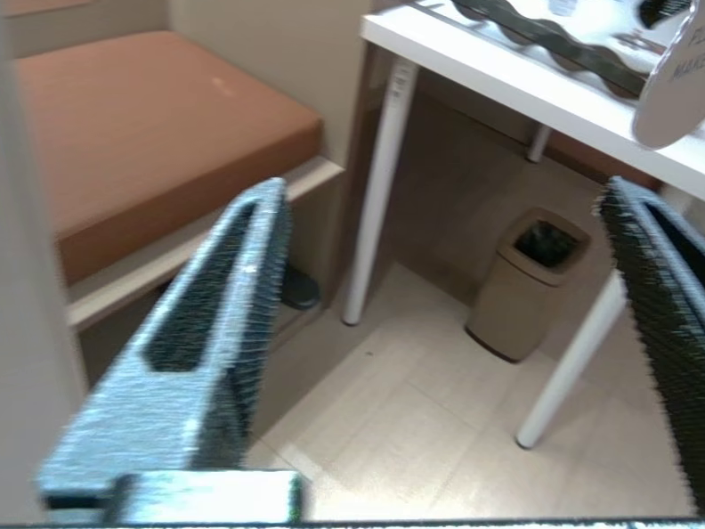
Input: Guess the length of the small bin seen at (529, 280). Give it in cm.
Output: 35.0 cm
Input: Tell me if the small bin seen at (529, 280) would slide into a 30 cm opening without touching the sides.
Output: yes
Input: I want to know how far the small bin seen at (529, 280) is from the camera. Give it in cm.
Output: 121.8 cm
